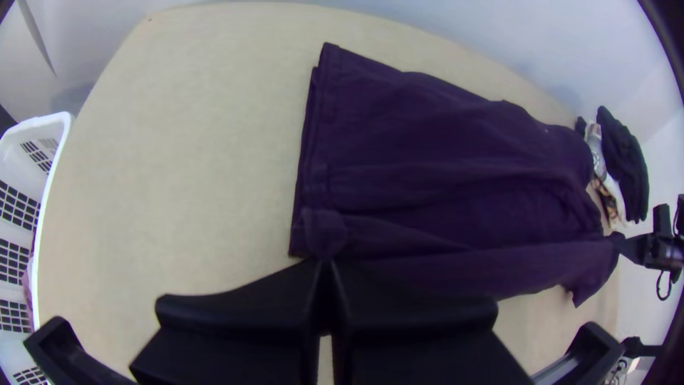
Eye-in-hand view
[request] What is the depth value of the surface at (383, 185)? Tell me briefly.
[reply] The camera is 0.191 metres from the surface at (383, 185).
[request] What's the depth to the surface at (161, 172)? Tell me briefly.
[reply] About 0.183 metres from the camera.
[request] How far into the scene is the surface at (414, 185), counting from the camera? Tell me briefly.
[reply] I'd estimate 0.196 metres.
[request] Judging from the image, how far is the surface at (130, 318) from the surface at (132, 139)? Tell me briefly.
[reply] They're about 0.170 metres apart.
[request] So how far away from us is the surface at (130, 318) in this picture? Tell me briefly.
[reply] 0.137 metres.
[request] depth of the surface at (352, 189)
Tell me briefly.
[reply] It's roughly 0.186 metres from the lens.
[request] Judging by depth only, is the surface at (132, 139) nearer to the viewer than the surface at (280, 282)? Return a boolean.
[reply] False
